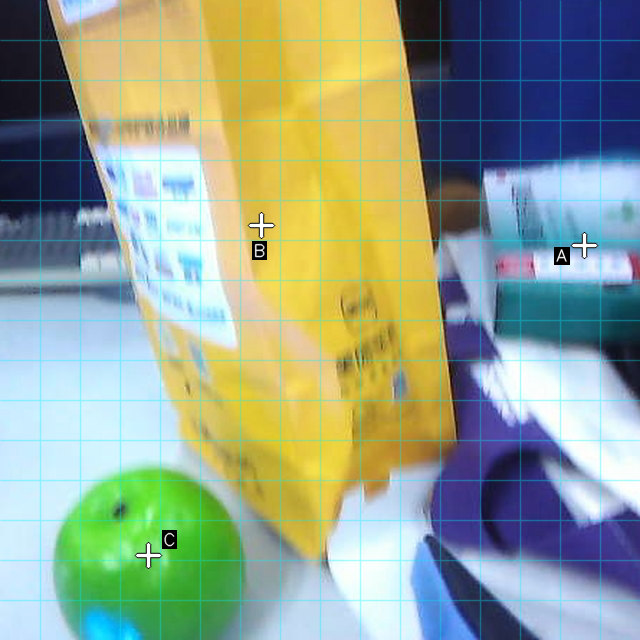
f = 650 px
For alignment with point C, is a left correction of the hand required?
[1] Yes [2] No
[1] Yes
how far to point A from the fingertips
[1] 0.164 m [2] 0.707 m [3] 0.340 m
[3] 0.340 m
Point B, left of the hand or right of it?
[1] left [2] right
[2] right
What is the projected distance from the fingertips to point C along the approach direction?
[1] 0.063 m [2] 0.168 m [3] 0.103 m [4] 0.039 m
[3] 0.103 m
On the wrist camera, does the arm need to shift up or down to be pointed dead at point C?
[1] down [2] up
[1] down
